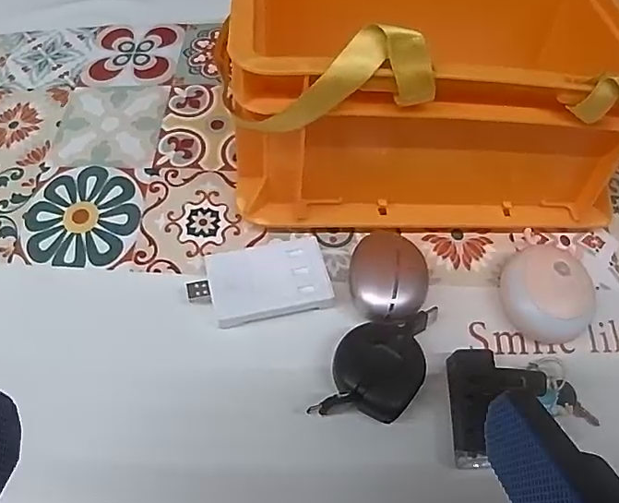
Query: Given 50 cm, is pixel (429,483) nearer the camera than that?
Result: Yes.
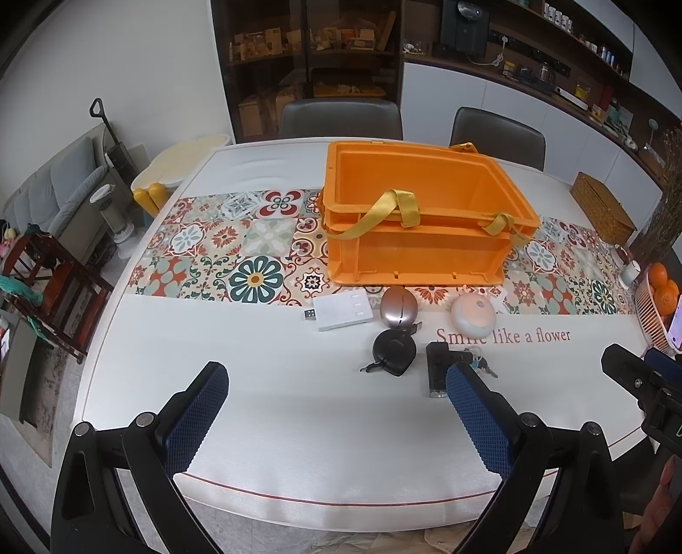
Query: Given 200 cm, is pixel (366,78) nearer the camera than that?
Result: Yes.
